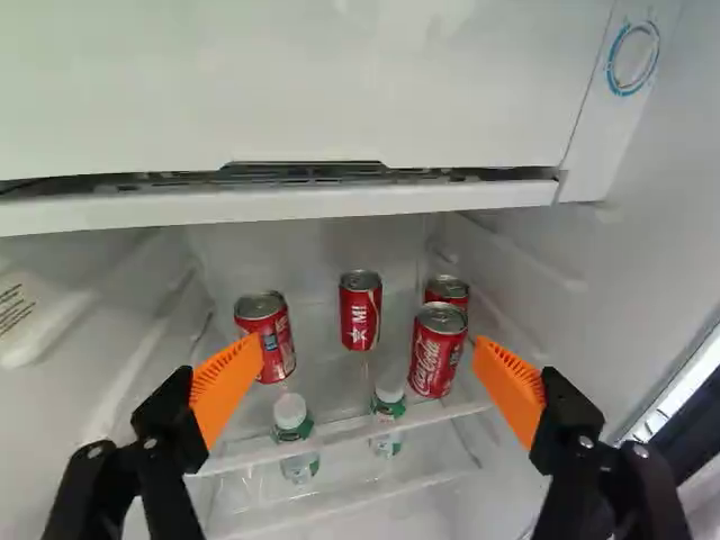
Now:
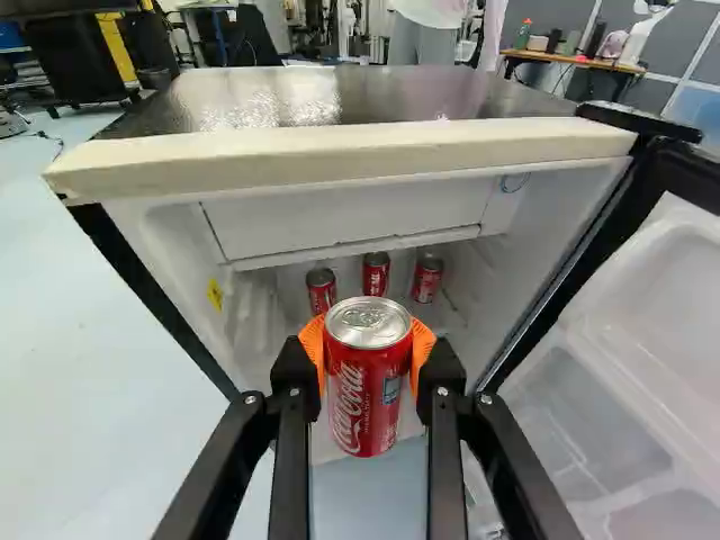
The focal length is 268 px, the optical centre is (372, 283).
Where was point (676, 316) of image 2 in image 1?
out of view
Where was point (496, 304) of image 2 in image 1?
[590, 351]
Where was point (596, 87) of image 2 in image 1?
hidden
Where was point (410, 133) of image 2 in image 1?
out of view
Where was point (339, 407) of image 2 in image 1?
moved
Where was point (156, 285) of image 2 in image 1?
out of view
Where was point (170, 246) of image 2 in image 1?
out of view
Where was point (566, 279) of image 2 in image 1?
out of view
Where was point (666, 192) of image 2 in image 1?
out of view
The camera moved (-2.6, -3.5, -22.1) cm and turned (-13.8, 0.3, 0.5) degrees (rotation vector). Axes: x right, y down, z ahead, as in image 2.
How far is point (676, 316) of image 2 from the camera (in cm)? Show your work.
In image 1: out of view, so can't triangulate
Depth by eye ≈ 23.1 cm
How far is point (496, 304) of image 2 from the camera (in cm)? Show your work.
In image 1: (590, 351)
Lens distortion: small
Without the rotation = (590, 351) rotated by (13.8, -0.3, -0.5) degrees = (582, 283)
Parallax in x = 582 - 496 = 86 px
Pixels from centre = 582 - 372 = 210 px
Depth = (focal length · move right - pixels from centre · move ahead) / parallax = (268 · (-2.6) - 210 · (-22.1)) / 86 = (-696.8 - (-4641)) / 86 = 3944.2 / 86 = 45.9 cm
